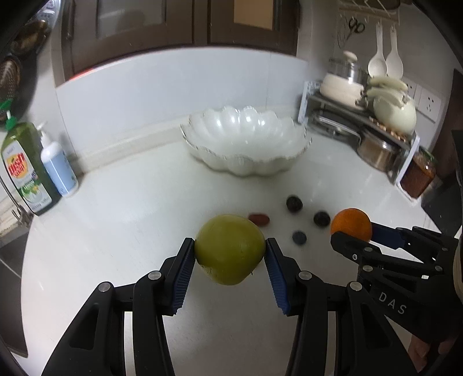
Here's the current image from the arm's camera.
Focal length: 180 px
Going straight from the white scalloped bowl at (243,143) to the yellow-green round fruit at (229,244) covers 37.4 centimetres.
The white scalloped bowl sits 43.4 centimetres from the camera.
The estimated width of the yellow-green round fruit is 4.3 centimetres.
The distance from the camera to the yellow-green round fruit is 10.0 centimetres.
